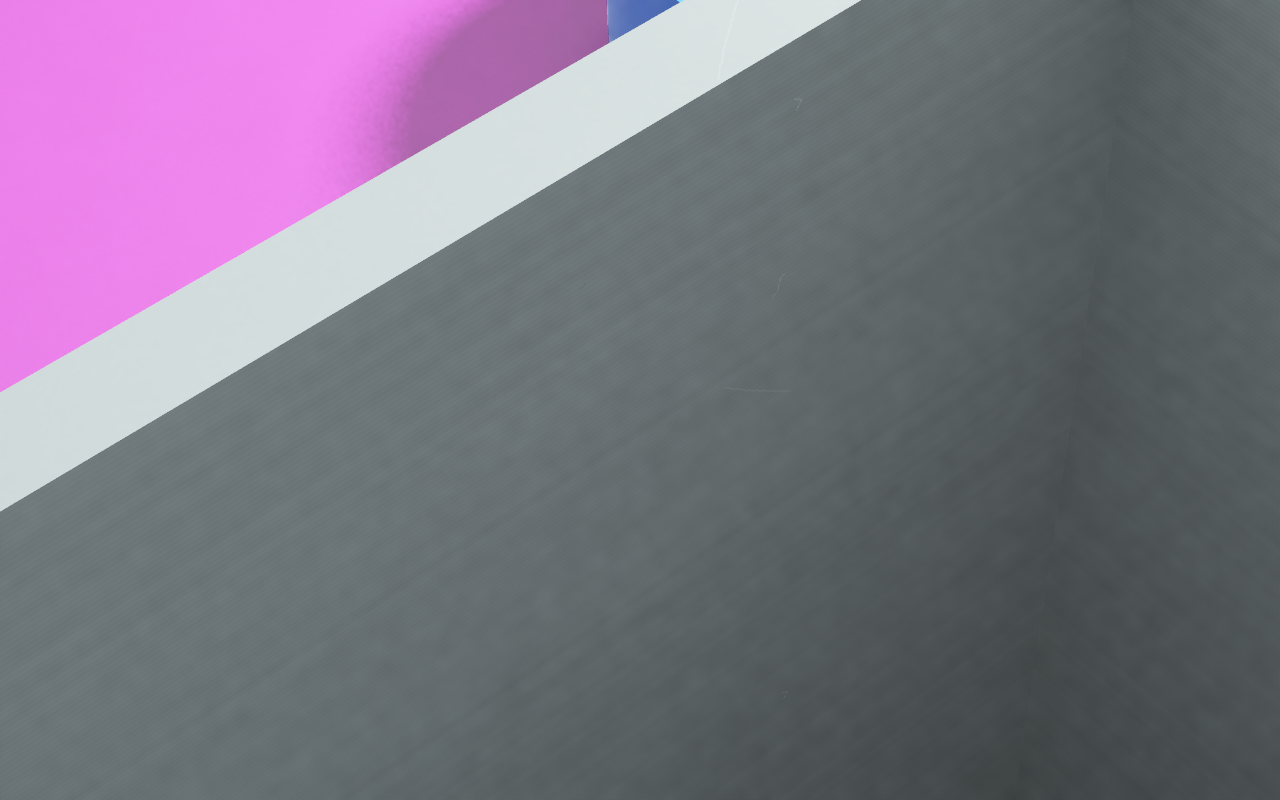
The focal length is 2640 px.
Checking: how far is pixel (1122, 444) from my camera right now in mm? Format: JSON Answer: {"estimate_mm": 321}
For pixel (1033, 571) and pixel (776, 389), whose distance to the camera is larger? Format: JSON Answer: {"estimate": "pixel (1033, 571)"}
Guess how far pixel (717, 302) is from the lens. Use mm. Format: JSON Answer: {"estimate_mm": 257}
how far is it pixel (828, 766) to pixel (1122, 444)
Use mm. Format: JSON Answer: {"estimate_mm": 58}
